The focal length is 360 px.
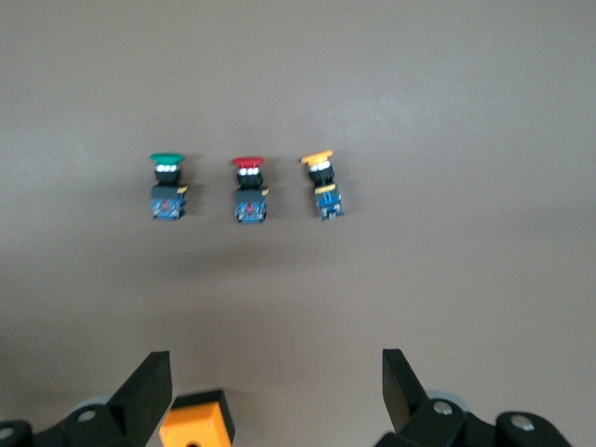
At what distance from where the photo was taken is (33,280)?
0.49 metres

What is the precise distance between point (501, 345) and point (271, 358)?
323 millimetres

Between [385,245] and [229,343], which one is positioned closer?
[385,245]

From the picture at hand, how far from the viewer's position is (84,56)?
428mm

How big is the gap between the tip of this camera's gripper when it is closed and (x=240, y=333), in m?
0.36

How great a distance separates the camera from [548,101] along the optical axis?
433 mm

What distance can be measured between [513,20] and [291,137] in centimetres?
29.0

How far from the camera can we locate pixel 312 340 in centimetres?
50.2

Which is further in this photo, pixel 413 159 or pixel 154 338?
pixel 154 338

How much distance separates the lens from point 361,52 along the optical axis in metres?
0.42

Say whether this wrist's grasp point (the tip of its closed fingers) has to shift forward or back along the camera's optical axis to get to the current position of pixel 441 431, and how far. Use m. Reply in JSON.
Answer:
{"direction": "back", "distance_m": 0.070}

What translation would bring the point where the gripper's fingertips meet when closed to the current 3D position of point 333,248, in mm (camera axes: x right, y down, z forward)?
(55, -29, 311)

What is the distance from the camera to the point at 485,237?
1.540 feet

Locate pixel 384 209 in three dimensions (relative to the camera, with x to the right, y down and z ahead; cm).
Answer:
(10.8, -1.9, 46.4)

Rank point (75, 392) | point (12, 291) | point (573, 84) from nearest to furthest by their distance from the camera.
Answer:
point (573, 84) < point (12, 291) < point (75, 392)

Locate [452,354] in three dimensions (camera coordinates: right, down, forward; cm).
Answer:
(21.4, 18.2, 50.5)

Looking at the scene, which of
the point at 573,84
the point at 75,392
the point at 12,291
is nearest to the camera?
the point at 573,84

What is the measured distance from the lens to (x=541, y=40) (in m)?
0.42

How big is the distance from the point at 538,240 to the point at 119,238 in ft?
1.81

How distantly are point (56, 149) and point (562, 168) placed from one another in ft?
2.10

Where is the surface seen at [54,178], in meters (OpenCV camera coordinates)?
(-0.316, -0.060, 0.459)

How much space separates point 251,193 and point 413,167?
20.3 cm

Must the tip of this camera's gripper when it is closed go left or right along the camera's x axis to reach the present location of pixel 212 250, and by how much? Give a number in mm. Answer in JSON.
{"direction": "left", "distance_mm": 105}

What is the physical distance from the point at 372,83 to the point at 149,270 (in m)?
0.37

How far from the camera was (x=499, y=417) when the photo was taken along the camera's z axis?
97 mm

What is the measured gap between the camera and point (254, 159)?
42.7 cm
